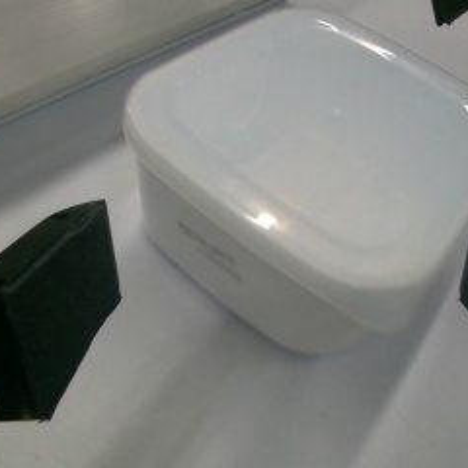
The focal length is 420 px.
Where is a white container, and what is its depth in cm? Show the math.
Pixel: (363, 190)
Endpoints: (143, 80), (446, 257)
Size in pixels = sqrt((446 - 143)^2 + (257 - 80)^2) = 351 px
Physical size: about 10.9 cm
Depth = focal length * physical size / size in pixels = 420 * 10.9 / 351 = 13.0 cm
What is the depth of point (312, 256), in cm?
11.3
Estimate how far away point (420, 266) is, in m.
0.117
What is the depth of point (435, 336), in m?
0.179
